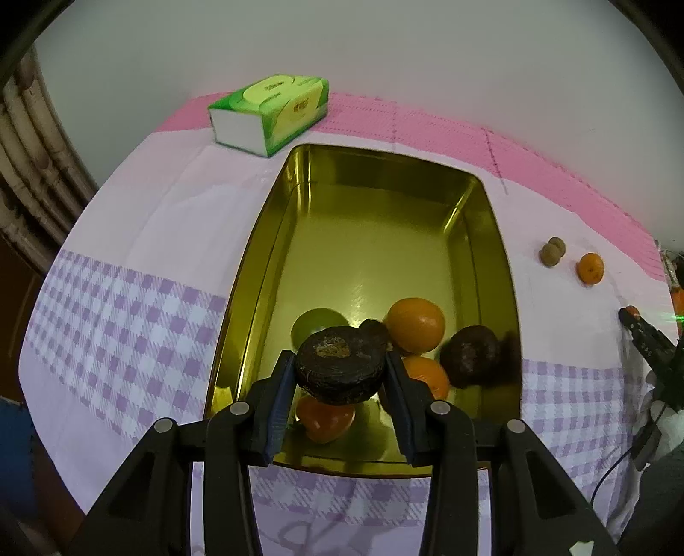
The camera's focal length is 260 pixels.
Q1. What's the z-distance of point (321,205) from the camera? A rough figure will do.
A1. 24 cm

Q2. is point (310,127) nearer to camera compared to point (321,273)
A2. no

Q3. Can you tell how far point (165,344) is from the camera? A rough figure will do.
A3. 17 cm

Q4. For the log: distance between point (165,344) and point (545,265)? A rough figure will do.
A4. 38 cm

Q5. Which is the more faraway one, point (489,303) or point (257,134)?
A5. point (257,134)

Q6. What's the depth to point (545,265)? A rough figure will do.
A6. 23 cm

